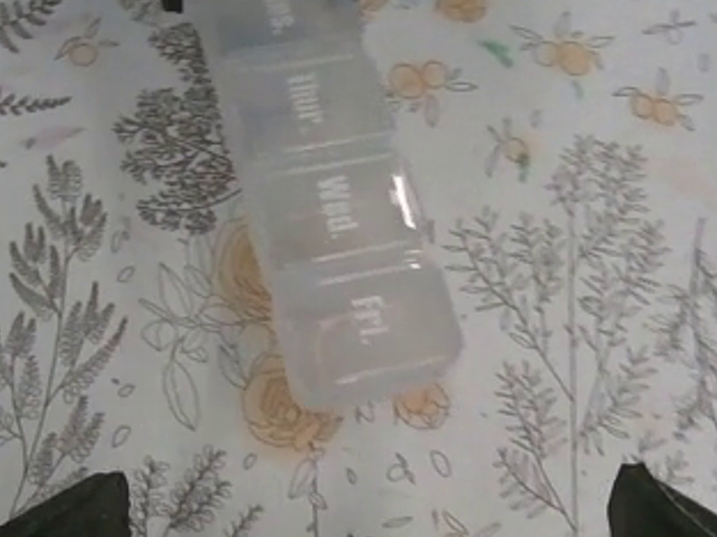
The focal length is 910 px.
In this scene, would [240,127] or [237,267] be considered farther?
[237,267]

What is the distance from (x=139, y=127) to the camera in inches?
11.08

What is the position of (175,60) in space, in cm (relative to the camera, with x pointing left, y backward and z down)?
(5.7, -29.1, -6.4)

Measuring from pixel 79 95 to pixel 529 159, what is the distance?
0.469 ft

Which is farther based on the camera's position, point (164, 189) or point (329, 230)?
point (164, 189)

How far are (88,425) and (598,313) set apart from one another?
0.525ft

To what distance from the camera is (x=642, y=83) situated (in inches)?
12.61

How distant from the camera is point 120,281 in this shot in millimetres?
265

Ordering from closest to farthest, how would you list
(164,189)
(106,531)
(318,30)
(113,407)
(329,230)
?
1. (106,531)
2. (329,230)
3. (318,30)
4. (113,407)
5. (164,189)

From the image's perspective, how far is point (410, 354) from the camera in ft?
0.732

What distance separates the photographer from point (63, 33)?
0.287 metres

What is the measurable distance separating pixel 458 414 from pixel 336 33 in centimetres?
11.4

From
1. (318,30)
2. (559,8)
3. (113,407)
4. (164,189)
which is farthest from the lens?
(559,8)

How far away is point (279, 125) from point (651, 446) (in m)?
0.154

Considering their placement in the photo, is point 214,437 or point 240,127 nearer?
point 240,127

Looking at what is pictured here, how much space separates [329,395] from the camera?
21.5cm

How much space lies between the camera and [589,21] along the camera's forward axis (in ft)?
1.066

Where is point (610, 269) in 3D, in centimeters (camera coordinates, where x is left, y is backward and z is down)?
(-8.2, -29.5, 0.1)

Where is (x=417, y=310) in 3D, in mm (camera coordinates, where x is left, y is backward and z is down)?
(-14, -218, 10)

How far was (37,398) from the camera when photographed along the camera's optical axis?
0.819ft

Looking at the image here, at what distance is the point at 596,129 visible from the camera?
0.311m

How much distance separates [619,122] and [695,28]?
0.052 meters

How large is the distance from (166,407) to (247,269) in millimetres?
48
